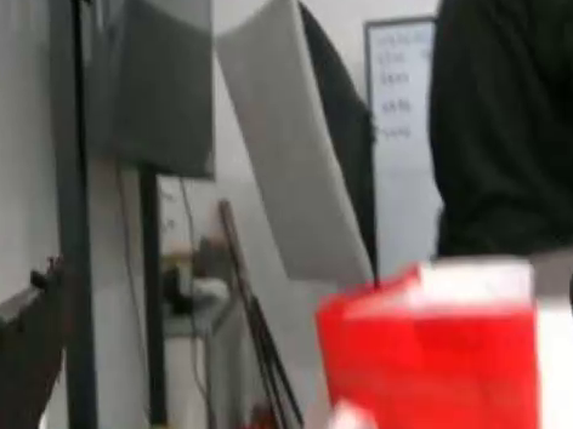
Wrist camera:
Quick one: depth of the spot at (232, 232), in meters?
roughly 2.646 m
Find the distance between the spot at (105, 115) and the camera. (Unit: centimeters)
roughly 79.9 cm
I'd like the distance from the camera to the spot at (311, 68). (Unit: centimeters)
roughly 165.0 cm
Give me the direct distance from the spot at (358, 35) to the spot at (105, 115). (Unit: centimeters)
roughly 202.6 cm
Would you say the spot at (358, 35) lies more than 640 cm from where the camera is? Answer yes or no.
no
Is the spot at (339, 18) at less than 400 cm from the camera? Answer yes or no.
yes
